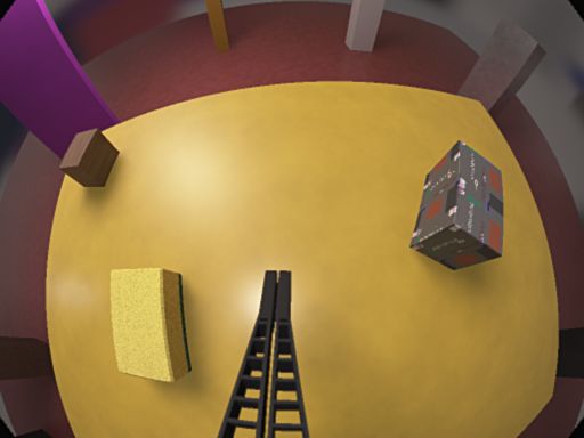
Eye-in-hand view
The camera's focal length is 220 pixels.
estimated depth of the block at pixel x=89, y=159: 18.1 cm.
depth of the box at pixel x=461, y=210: 13.1 cm.
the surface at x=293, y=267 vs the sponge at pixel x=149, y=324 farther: The surface at x=293, y=267.
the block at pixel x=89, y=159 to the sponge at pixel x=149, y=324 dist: 21.4 cm.
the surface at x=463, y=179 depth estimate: 14.0 cm.
